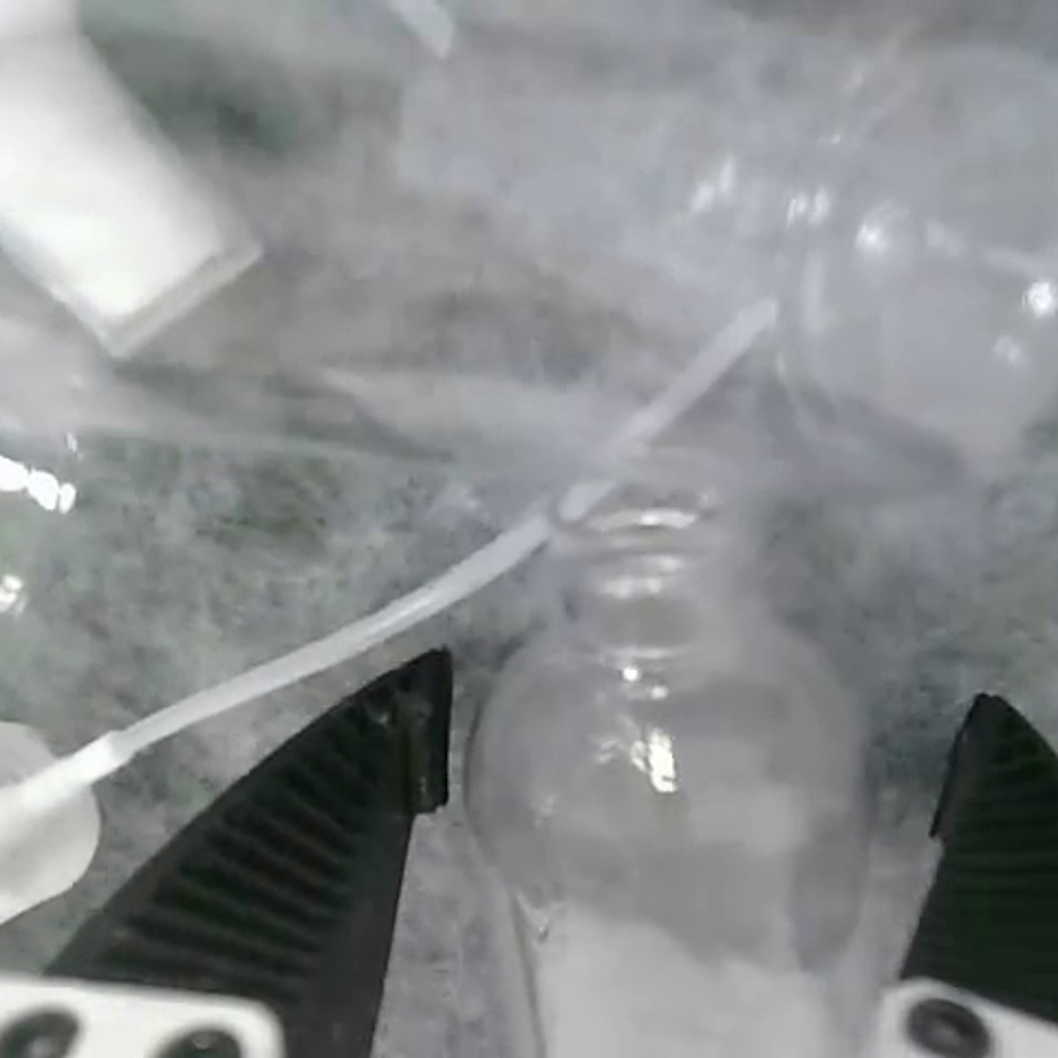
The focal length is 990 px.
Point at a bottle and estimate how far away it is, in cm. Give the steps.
Pixel: (666, 750)
Endpoints: (468, 764), (860, 764)
Apparent span = 860 - 468 = 392 px
Real span ≈ 4.9 cm
Depth = focal length * real span / apparent span = 990 * 4.9 / 392 = 12.4 cm
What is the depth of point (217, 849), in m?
0.093
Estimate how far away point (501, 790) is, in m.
0.123
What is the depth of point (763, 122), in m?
0.094
